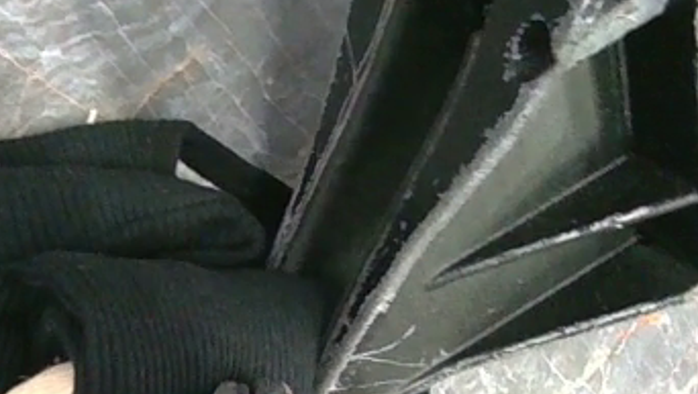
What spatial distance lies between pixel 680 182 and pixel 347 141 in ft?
0.195

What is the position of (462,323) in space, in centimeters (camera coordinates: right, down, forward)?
(2.1, 2.4, 16.9)

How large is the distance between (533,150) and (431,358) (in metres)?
0.045

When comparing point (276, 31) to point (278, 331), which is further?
point (276, 31)

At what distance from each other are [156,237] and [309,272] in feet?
0.101

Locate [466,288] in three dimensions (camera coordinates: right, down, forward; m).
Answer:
(0.021, 0.017, 0.164)

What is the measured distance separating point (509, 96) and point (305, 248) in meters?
0.055

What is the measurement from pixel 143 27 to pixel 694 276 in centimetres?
12.0

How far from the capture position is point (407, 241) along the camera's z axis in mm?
152

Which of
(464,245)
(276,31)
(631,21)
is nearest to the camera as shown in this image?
(631,21)

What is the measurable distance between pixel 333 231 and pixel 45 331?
6.0 centimetres

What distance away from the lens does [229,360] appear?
14.5cm

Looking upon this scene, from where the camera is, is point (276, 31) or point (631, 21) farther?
point (276, 31)

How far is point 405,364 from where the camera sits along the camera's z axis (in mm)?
167

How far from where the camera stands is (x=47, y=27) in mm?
174

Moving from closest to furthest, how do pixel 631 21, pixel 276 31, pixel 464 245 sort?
pixel 631 21, pixel 464 245, pixel 276 31

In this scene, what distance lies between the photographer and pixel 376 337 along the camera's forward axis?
160 mm

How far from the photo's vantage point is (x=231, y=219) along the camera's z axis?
0.569 feet

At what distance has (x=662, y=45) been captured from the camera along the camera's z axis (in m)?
0.145

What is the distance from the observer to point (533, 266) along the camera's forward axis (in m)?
0.170

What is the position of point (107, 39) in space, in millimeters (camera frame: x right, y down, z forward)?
(-50, -32, 182)

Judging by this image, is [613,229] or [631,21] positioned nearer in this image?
[631,21]

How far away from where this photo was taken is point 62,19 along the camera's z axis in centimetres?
17.6
